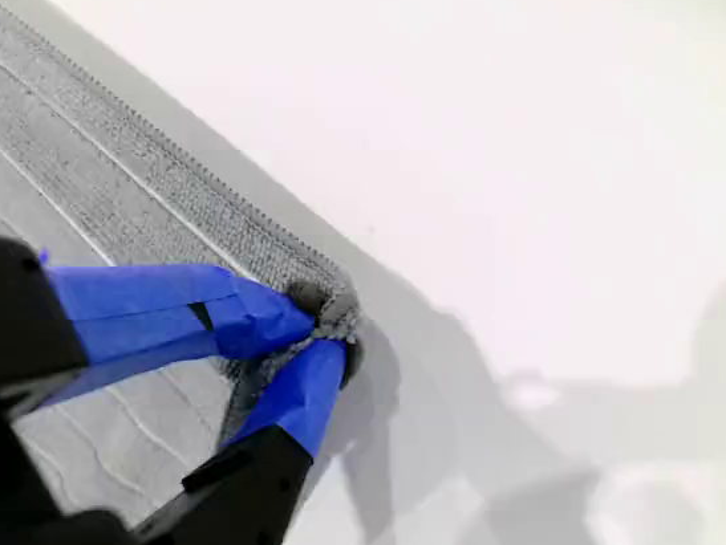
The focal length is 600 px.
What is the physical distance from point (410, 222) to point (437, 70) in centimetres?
4.3

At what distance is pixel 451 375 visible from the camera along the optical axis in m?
0.176

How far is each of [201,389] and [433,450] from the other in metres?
0.076

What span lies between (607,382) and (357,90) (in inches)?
4.32

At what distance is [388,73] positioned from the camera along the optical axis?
176 mm

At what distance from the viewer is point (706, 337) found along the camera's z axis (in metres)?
0.148

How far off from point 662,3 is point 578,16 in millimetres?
20

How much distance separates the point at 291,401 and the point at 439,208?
3.24 inches

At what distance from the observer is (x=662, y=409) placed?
153 mm

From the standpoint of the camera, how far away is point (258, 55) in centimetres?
19.6

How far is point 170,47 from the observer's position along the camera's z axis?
0.210 m

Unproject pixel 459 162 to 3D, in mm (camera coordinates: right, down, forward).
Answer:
(27, -31, 168)

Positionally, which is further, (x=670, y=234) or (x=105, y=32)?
(x=105, y=32)

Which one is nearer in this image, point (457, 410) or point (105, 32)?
point (457, 410)

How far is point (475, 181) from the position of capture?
16.7 cm

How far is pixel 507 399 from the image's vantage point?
0.558ft

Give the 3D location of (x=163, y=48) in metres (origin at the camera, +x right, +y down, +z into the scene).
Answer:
(-0.069, -0.077, 0.211)

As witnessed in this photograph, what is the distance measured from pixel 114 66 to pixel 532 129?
0.498 feet

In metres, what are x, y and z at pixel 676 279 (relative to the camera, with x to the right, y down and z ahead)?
(0.079, 0.002, 0.149)

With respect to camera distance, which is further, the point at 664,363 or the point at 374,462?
the point at 374,462

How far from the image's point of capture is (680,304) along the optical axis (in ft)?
0.490
